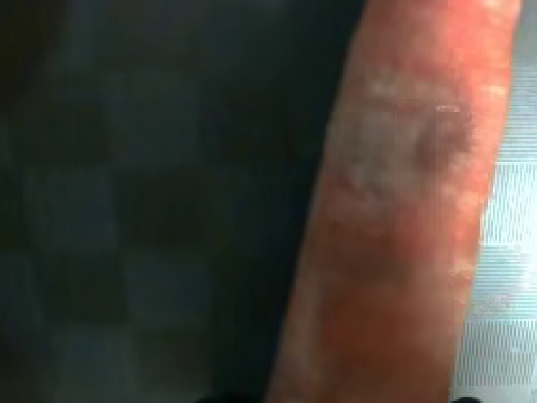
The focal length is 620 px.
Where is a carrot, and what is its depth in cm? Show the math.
Pixel: (357, 392)
Endpoints: (316, 192), (478, 232)
Size in pixels = √((478 - 316)² + (232 - 192)²) = 167 px
Physical size ≈ 2.0 cm
Depth = focal length · physical size / size in pixels = 620 · 2.0 / 167 = 7.4 cm
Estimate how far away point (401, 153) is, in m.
0.069
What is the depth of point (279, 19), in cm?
7.6
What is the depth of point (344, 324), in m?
0.072
